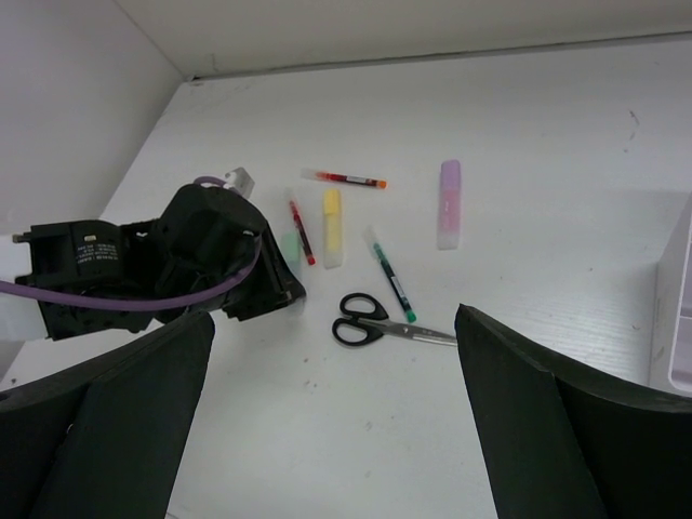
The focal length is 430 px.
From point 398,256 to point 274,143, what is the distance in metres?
0.323

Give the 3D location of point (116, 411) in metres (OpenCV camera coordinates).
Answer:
(-0.048, 0.031, 0.088)

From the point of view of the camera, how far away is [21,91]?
700 millimetres

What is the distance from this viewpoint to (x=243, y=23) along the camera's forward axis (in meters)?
0.754

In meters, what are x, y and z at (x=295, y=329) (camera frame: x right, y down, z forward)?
(-0.065, 0.083, 0.529)

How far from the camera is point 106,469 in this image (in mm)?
84

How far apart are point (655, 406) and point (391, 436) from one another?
39.9cm

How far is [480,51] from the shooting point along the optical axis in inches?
25.22

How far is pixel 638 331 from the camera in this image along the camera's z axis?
0.392 meters

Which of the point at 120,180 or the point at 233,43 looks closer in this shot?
the point at 233,43

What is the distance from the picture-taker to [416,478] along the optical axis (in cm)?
40.5

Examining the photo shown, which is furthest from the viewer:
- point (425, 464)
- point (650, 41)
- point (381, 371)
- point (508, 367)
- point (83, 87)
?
point (83, 87)

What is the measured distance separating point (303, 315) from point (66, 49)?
66.6 cm

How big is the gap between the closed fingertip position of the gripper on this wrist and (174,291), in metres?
0.236

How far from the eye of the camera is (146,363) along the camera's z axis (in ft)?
0.330

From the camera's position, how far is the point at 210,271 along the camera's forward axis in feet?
1.148

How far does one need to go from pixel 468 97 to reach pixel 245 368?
472mm

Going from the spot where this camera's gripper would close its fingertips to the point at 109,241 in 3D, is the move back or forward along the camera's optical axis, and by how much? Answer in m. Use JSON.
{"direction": "forward", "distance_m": 0.168}

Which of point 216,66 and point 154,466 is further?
point 216,66

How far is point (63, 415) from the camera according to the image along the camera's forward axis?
0.072 m

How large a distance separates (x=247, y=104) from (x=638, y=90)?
0.610 meters

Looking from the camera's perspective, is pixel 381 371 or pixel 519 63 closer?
pixel 381 371

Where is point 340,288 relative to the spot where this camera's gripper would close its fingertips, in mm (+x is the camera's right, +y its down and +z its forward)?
(-5, 13, 383)

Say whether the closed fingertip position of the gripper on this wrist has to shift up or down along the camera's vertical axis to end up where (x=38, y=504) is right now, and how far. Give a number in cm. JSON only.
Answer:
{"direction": "down", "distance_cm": 2.0}

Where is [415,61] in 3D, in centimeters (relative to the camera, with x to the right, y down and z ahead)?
(10.8, -32.0, 67.5)

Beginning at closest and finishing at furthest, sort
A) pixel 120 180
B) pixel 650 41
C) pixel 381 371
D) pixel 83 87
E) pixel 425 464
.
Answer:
pixel 425 464
pixel 381 371
pixel 650 41
pixel 83 87
pixel 120 180

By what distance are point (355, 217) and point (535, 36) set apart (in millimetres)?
367
